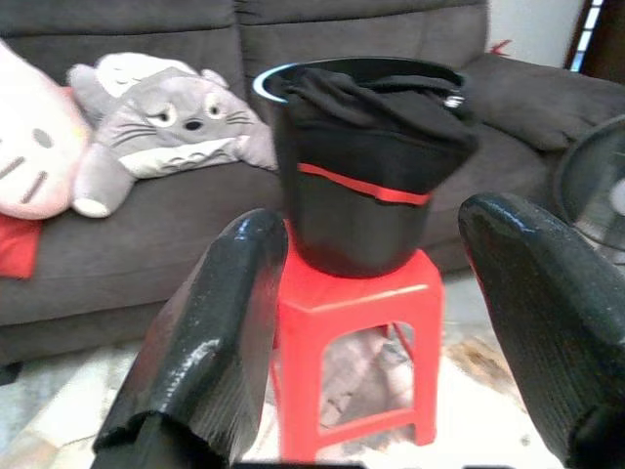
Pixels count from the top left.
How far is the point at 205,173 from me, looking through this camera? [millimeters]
The camera is 922 millimeters from the point at 205,173.
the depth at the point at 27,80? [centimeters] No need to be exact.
Looks like 81 centimeters.
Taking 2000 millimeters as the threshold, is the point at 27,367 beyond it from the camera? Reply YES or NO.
NO.
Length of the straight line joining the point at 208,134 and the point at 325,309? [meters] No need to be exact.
Looks like 0.53 meters.
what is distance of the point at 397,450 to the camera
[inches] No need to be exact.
It's roughly 32 inches from the lens.
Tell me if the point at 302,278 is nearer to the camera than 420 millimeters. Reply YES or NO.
NO.
